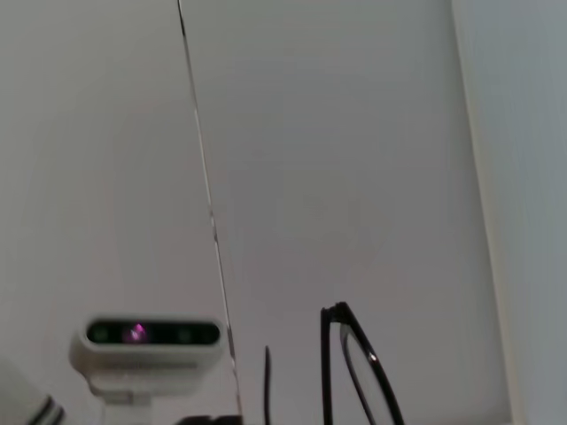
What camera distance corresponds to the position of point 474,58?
74.4 centimetres

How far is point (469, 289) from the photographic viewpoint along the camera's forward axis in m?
0.83

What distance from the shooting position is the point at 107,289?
0.74 meters

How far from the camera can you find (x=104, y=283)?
0.74 m

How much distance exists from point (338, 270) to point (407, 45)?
1.162 ft

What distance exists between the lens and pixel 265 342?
0.78m

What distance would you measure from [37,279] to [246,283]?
27.8 cm

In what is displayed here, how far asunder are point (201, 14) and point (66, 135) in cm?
25.3

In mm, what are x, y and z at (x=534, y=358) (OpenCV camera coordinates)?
(323, 191, 715)

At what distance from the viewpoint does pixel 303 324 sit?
78.5cm

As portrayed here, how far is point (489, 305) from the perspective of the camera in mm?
823

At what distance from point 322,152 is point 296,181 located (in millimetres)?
58

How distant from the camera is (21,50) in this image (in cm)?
72.6

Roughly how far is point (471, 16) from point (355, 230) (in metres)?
0.34

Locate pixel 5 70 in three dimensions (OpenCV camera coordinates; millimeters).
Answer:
(-378, -191, 721)

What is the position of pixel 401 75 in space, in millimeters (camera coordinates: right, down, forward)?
(170, -210, 819)

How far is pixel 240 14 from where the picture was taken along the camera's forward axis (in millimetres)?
781

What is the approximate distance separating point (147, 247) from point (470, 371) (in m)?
0.52
